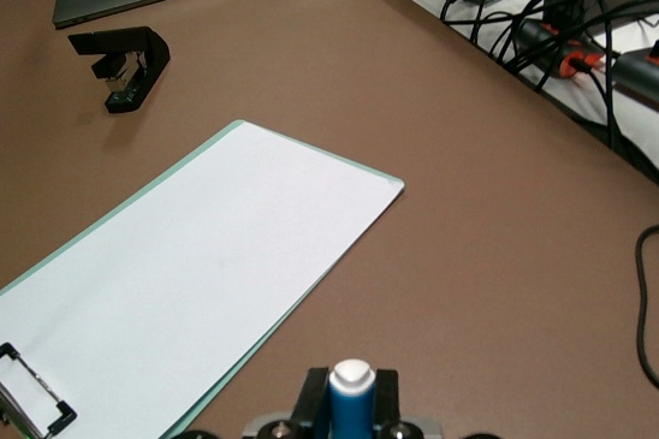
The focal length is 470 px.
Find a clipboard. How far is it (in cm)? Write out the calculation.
Pixel: (140, 318)
Edge pixels: (53, 387), (360, 165)
Size in pixels = √((360 - 53)² + (387 - 165)²) = 379 px
Physical size ≈ 28.3 cm
Depth = focal length × physical size / size in pixels = 470 × 28.3 / 379 = 35.1 cm
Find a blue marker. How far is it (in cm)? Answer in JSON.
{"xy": [351, 379], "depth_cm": 13.9}
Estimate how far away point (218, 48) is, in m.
0.633
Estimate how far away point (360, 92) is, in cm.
51.4
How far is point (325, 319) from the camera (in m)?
0.321
